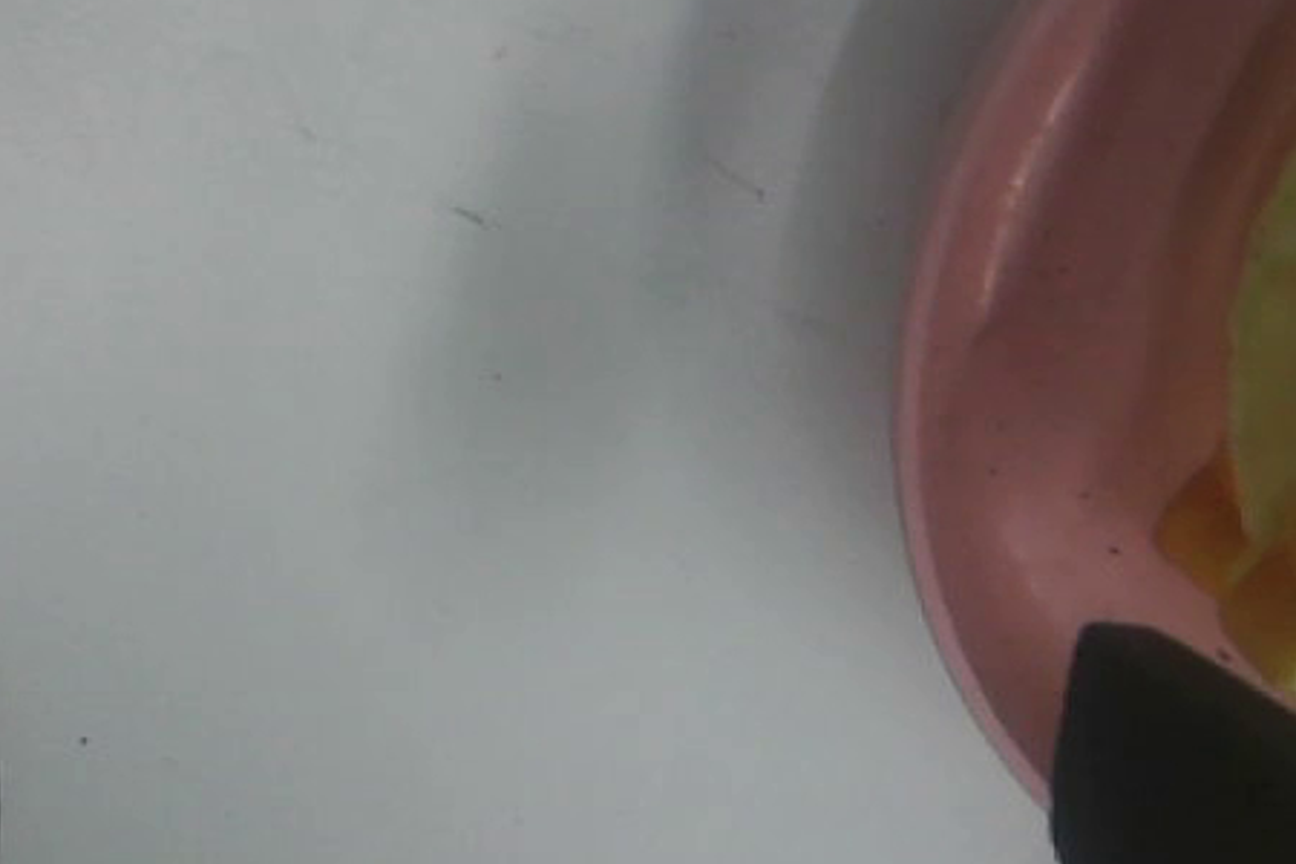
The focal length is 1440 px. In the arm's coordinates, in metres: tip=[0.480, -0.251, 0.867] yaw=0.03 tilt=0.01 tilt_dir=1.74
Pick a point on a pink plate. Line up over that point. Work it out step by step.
Pink plate: at (1147, 96)
Going straight down, the gripper lands at: (511, 308)
Offset right in the image ≈ 0.093 m
Offset up in the image ≈ 0.036 m
Image right, in the arm's axes = (cos(yaw), sin(yaw)) = (cos(0.03), sin(0.03)) = (1.000, 0.030)
Image up, in the arm's axes = (-sin(yaw), cos(yaw)) = (-0.030, 1.000)
Move = offset right × image right + offset up × image up = 0.093 × (1.000, 0.030) + 0.036 × (-0.030, 1.000) = (0.092, 0.039) m
New position = tip + move = (0.480, -0.251) + (0.092, 0.039) = (0.572, -0.212) m
Distance to move = √(0.092² + 0.039²) = 0.100 m
Lined up to begin with (within 0.02 m)? 0.100 ≥ 0.02, so no
